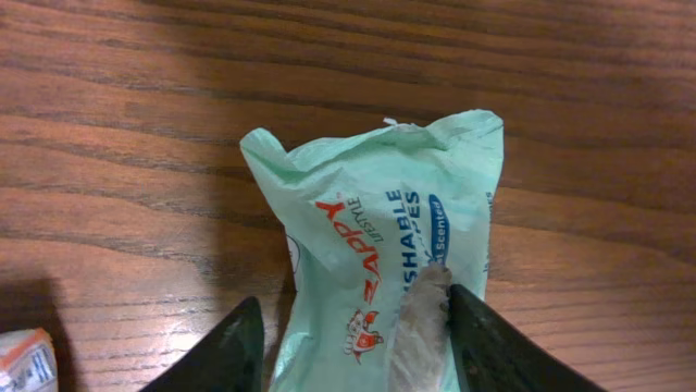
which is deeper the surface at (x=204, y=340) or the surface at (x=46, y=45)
surface at (x=46, y=45)
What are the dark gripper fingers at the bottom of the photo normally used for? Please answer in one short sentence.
They are normally used for grasping and holding objects.
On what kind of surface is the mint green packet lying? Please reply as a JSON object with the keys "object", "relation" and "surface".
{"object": "mint green packet", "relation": "on", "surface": "brown wood-grain surface"}
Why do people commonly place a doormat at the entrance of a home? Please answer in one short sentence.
It allows people to wipe dirt and moisture from their shoes before entering.
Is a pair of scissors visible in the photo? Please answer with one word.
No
